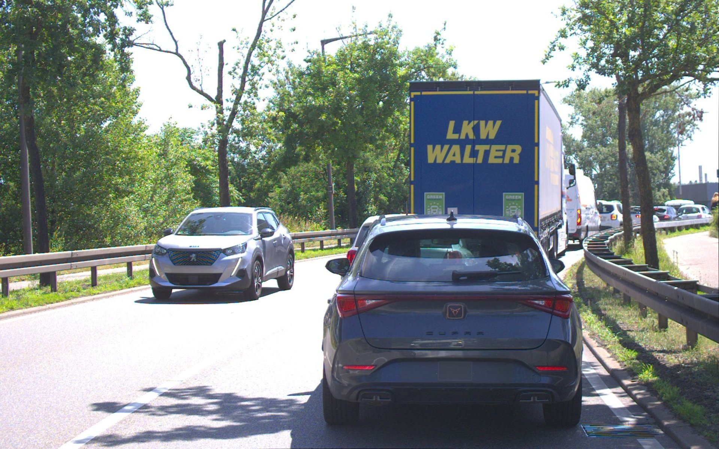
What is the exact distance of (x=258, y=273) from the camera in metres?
21.4

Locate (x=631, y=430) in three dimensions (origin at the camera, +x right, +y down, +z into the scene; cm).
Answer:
(185, 141, 865)

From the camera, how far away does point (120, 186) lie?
3725cm

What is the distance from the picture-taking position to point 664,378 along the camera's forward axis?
10425mm

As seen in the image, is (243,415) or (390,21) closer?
(243,415)

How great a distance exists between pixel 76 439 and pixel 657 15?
1490 cm

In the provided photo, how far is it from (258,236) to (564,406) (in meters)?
14.5

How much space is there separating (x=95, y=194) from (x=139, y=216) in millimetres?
1652

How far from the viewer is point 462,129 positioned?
25206mm

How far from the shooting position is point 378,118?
46.6m

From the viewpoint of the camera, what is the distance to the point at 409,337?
7.76m

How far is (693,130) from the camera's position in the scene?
3264 centimetres

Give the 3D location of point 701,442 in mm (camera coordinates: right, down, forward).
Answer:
(2121, 1364, 7899)

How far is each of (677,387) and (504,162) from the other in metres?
15.4

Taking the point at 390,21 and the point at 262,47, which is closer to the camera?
the point at 262,47

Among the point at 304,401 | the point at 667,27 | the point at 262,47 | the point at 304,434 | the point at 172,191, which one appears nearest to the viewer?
the point at 304,434

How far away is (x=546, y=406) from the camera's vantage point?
777cm

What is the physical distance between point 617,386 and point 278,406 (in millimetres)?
2972

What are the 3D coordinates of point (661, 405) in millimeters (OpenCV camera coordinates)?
(2230, 1347, 9398)

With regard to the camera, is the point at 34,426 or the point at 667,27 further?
the point at 667,27

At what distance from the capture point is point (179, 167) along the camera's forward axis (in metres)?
45.0

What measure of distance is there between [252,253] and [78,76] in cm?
505

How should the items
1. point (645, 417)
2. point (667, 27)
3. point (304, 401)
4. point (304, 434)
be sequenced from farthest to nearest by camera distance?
1. point (667, 27)
2. point (304, 401)
3. point (645, 417)
4. point (304, 434)
